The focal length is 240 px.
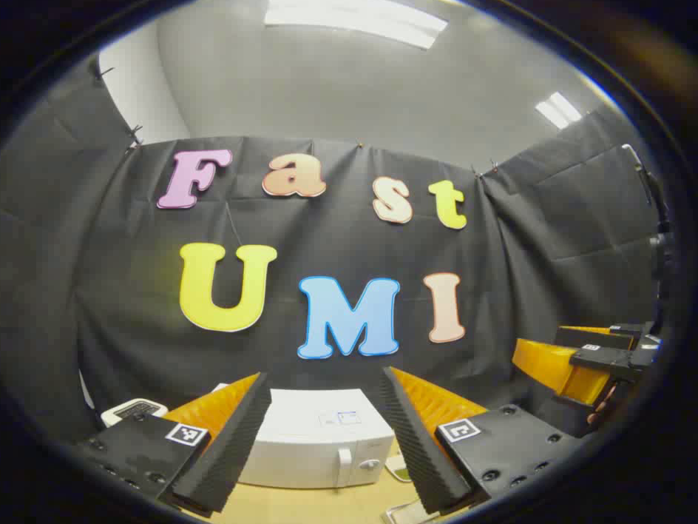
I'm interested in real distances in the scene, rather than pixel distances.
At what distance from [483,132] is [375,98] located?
1.172 metres

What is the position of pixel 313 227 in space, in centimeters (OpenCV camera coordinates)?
(-12.4, -14.1, 83.2)

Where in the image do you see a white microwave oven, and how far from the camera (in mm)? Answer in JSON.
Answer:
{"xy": [313, 439], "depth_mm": 322}

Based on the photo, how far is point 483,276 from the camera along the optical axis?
96.0 centimetres

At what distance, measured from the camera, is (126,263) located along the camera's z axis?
56.6 centimetres

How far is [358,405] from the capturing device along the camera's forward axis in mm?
482

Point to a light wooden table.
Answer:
(305, 506)

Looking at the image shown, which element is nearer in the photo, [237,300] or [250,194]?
[237,300]

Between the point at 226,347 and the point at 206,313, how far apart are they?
0.139 metres

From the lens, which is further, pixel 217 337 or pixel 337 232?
pixel 337 232

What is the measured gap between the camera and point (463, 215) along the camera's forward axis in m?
1.067

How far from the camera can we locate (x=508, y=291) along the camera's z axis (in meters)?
0.915

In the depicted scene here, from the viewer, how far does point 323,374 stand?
693 mm

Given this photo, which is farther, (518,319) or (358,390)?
(518,319)

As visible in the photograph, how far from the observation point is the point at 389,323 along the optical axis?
31.58 inches

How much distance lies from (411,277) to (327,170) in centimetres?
59.9

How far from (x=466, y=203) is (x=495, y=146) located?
1.750 meters

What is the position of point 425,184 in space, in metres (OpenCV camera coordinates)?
(0.382, -0.425, 1.060)

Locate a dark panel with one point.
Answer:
(133, 409)

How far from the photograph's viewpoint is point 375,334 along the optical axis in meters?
0.781
